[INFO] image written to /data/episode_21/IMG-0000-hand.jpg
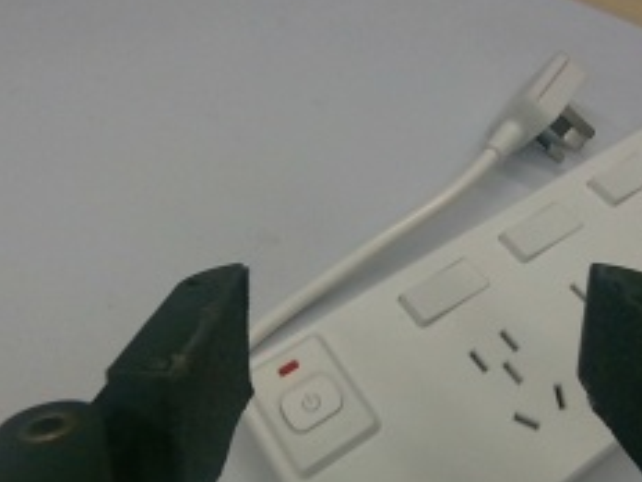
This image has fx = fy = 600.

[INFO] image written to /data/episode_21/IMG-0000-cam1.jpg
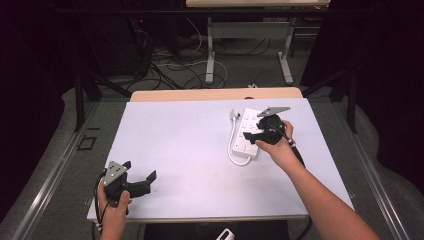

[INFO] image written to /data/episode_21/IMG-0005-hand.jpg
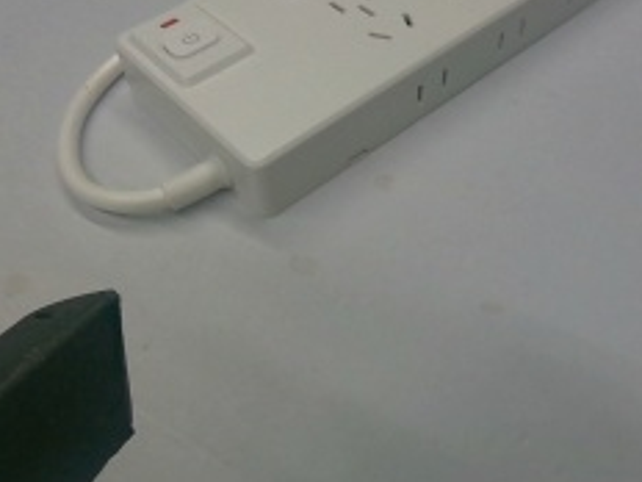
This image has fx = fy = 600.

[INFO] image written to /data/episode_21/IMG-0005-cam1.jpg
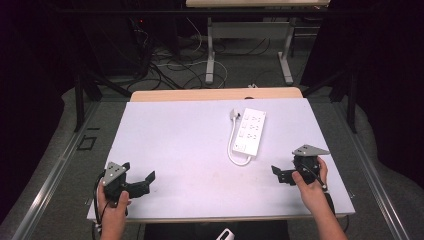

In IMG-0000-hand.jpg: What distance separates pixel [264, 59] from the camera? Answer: 316 millimeters
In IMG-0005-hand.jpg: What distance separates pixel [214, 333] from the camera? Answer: 173 millimeters
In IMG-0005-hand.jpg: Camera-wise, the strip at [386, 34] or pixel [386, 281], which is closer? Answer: pixel [386, 281]
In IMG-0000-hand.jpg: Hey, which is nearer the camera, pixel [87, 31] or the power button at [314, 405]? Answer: the power button at [314, 405]
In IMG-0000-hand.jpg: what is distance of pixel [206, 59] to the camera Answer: 319 millimeters
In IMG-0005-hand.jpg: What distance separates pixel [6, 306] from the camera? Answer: 184 millimeters
